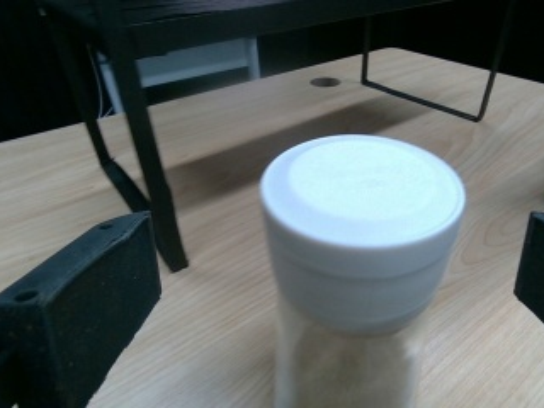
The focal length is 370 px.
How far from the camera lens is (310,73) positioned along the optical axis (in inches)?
28.26

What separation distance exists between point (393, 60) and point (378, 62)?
3.4cm

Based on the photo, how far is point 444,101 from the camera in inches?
22.07

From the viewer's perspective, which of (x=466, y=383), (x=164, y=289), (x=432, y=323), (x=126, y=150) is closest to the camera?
(x=466, y=383)

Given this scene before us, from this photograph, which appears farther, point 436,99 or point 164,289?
point 436,99

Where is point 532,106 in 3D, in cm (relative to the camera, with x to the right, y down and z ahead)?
(39.2, -14.7, 52.3)

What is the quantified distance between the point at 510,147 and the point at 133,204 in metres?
0.434

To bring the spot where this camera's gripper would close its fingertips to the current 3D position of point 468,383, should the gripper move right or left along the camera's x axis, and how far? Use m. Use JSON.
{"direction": "right", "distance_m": 0.095}

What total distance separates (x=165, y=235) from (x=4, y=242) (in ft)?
0.553

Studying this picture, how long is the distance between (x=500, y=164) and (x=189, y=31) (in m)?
0.352

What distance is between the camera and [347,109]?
55.4 cm

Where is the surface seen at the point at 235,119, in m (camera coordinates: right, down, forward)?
(-0.052, -0.123, 0.547)

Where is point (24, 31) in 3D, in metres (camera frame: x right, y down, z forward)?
(-1.005, -0.704, 1.575)

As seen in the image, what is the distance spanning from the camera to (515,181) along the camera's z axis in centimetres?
36.8

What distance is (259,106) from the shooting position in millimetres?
585

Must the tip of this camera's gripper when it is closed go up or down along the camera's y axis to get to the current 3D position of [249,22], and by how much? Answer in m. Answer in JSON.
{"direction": "up", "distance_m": 0.141}

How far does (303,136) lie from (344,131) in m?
0.057

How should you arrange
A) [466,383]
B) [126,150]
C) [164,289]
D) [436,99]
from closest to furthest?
[466,383]
[164,289]
[126,150]
[436,99]

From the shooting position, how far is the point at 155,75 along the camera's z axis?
1.609m

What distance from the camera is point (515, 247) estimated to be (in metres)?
0.289

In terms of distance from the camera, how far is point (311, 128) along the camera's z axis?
504 millimetres

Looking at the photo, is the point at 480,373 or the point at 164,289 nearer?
the point at 480,373

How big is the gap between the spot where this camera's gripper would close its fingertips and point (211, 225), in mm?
241

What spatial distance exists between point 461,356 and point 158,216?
0.224 metres

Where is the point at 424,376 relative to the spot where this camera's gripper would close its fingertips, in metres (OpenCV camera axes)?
(0.071, 0.094, 0.097)

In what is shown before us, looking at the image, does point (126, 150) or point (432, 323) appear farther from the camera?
point (126, 150)

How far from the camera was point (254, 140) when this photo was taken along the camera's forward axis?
485 millimetres
